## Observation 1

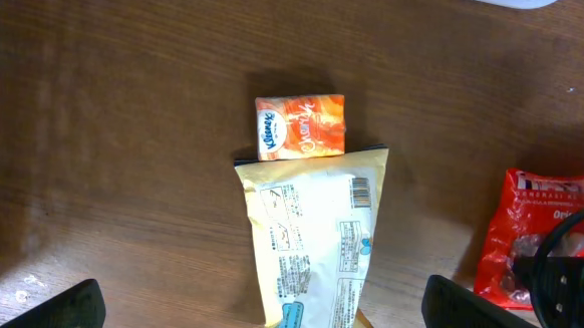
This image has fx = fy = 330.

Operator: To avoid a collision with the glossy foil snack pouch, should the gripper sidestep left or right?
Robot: left
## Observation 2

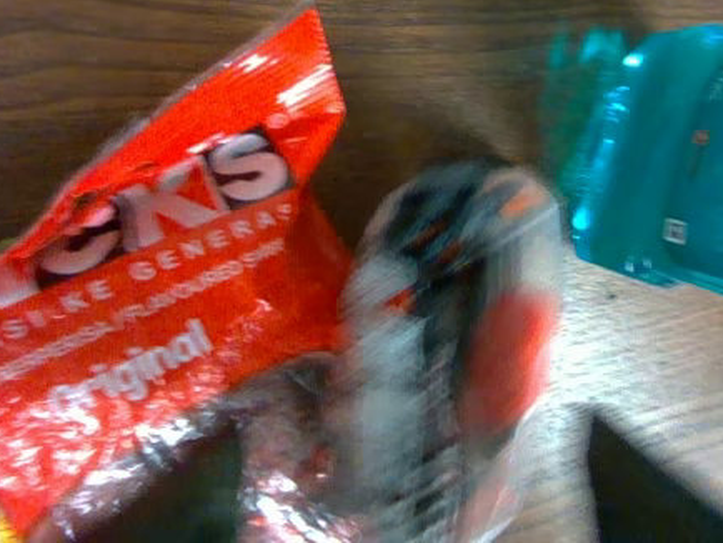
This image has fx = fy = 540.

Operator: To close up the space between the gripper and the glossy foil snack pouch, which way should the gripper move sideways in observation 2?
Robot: left
